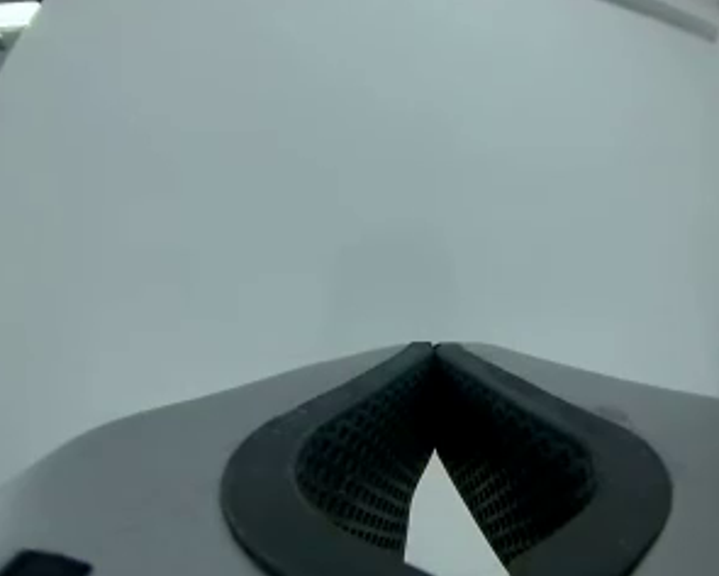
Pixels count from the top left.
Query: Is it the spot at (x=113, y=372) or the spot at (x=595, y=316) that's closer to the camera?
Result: The spot at (x=113, y=372).
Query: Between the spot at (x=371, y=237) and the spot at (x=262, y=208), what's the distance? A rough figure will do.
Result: 7 inches.
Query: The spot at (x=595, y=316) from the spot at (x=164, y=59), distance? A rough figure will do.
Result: 38 inches.
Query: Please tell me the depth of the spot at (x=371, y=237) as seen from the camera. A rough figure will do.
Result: 23 inches.
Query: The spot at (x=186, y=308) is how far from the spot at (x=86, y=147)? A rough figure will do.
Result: 14 inches.
